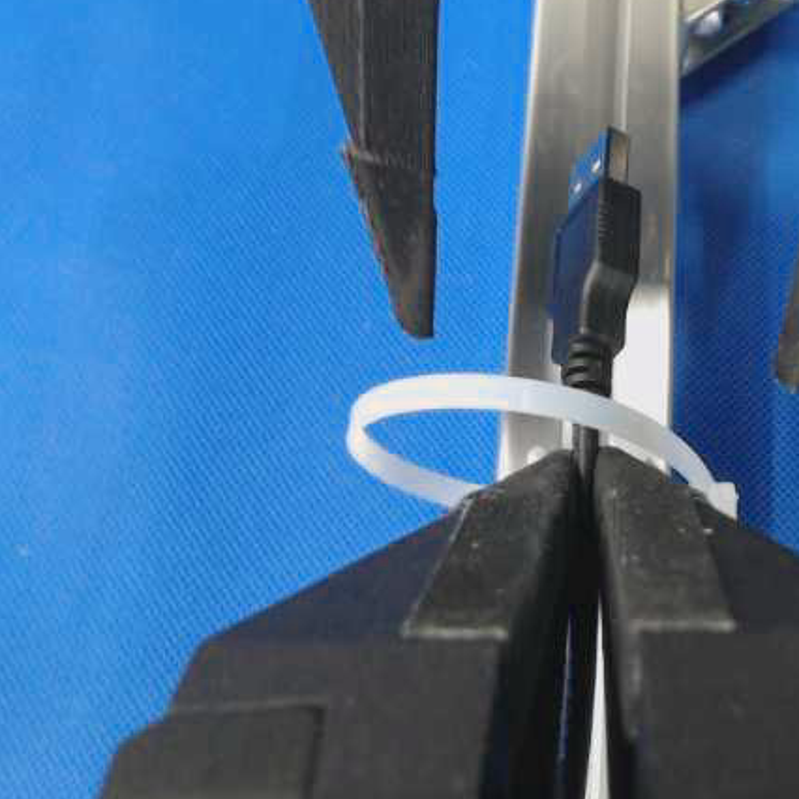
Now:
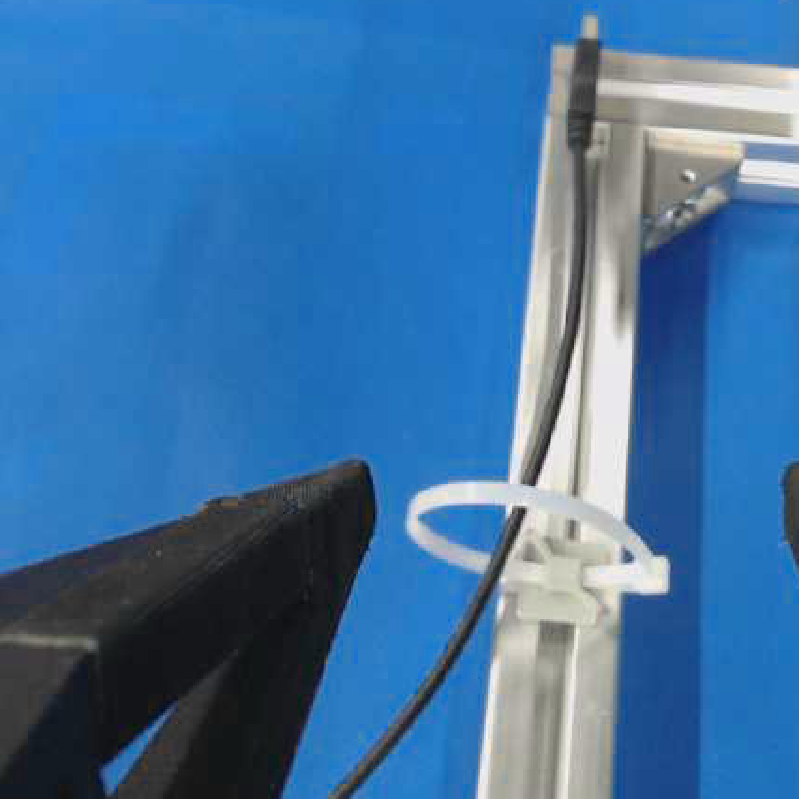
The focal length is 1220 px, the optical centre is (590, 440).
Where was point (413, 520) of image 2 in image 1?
[359, 433]
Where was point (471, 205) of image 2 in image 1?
[449, 18]
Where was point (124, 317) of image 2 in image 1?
out of view
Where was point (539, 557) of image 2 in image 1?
hidden
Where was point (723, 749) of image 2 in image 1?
out of view
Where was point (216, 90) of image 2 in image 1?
out of view
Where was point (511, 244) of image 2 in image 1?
[503, 68]
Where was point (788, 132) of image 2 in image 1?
out of view
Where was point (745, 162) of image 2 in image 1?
out of view
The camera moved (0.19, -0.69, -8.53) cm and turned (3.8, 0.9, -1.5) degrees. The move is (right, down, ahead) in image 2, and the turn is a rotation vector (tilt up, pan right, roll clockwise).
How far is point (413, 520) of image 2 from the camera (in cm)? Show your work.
Same point in image 1: (359, 433)
Lens distortion: small
Corrected for the turn = (359, 433) rotated by (-3.8, -0.9, 1.5) degrees = (338, 508)
Shift in x = 338 - 413 = -75 px
Pixels from centre = 338 - 590 = -252 px
Depth = (focal length * move right - pixels from centre * move ahead) / shift = (1220 * 0.19 - (-252) * (-8.53)) / (-75) = (231.8 - 2149.56) / (-75) = -1917.76 / (-75) = 25.6 cm
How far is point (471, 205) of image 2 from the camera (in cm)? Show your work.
Same point in image 1: (449, 18)
Lens distortion: small
Corrected for the turn = (449, 18) rotated by (-3.8, -0.9, 1.5) degrees = (442, 102)
Shift in y = 102 - 205 = -103 px
Pixels from centre = 102 - 440 = -338 px
Depth = (focal length * move down - pixels from centre * move ahead) / shift = (1220 * (-0.69) - (-338) * (-8.53)) / (-103) = (-841.8 - 2883.14) / (-103) = -3724.94 / (-103) = 36.2 cm
